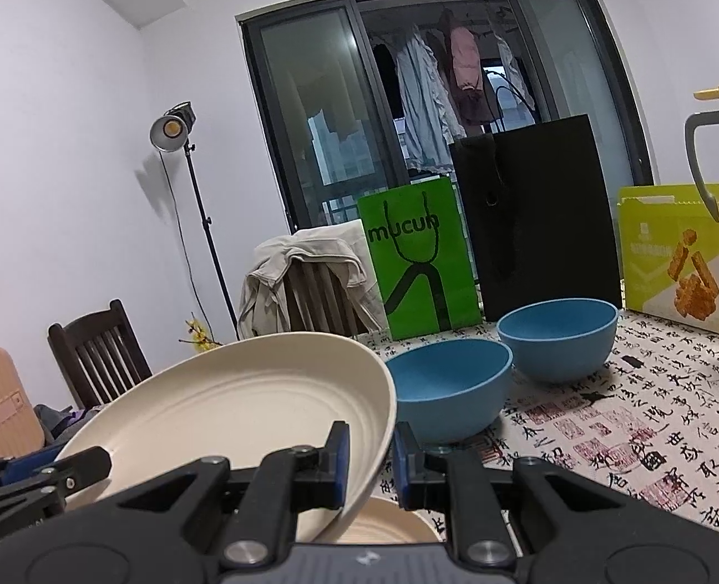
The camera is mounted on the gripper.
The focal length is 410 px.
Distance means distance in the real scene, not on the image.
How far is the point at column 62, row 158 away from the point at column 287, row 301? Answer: About 1.03 metres
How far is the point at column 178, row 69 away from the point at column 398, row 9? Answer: About 1.50 metres
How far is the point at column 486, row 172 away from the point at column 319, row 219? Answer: About 1.71 metres
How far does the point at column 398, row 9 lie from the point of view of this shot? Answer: About 2.36 metres
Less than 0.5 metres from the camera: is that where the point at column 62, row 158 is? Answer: Nope
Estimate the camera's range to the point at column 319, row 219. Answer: About 2.30 metres
